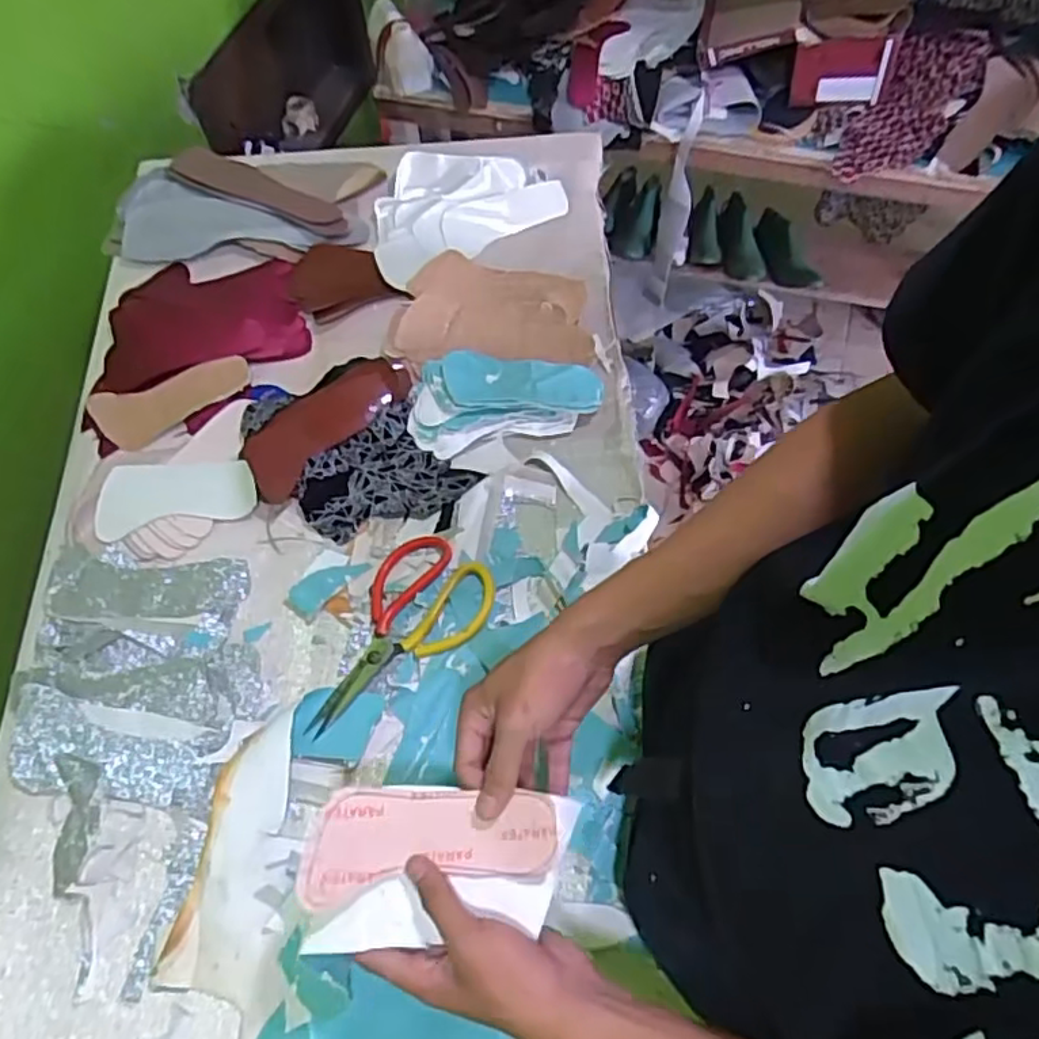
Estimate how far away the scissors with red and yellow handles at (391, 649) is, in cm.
69.6
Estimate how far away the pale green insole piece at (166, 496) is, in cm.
75.7
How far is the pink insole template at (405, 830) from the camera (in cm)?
47.4
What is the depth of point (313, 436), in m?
0.774
